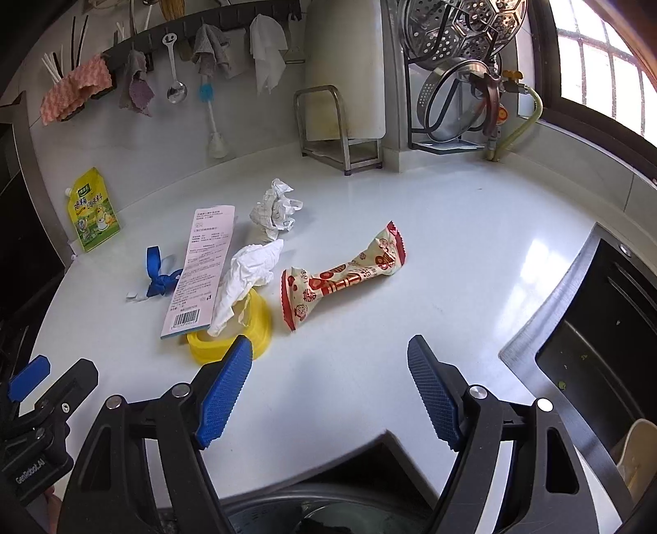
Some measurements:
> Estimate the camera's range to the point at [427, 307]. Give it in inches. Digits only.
7.5
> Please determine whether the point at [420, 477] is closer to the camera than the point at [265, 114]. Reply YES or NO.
YES
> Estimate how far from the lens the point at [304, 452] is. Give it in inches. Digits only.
4.8
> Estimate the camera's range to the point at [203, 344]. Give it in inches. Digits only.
6.5
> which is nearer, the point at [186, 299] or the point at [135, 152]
point at [186, 299]
